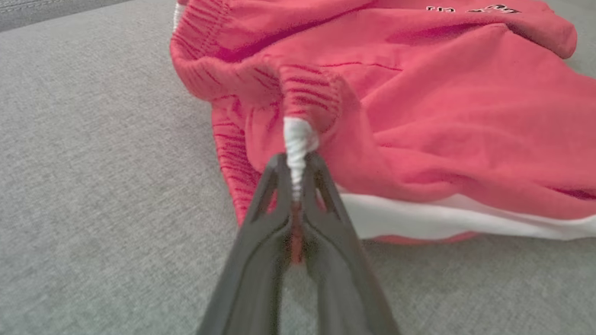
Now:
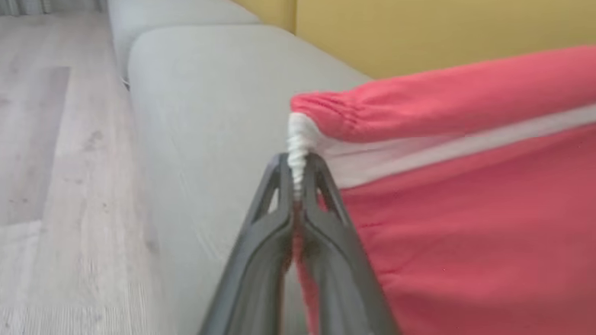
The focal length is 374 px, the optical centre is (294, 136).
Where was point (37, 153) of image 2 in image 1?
out of view
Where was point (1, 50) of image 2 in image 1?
out of view
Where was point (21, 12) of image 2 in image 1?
out of view
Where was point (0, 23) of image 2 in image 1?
out of view
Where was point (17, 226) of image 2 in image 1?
out of view
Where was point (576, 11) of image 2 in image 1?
out of view
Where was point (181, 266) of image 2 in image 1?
out of view
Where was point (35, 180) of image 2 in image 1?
out of view
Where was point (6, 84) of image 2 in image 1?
out of view
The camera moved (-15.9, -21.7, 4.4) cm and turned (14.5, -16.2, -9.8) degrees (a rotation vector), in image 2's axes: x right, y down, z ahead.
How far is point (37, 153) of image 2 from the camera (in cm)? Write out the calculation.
Match in image 1: out of view, so can't triangulate
Estimated depth ≈ 114.3 cm
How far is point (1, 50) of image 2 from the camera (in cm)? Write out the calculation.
Match in image 1: out of view, so can't triangulate
Estimated depth ≈ 196.5 cm
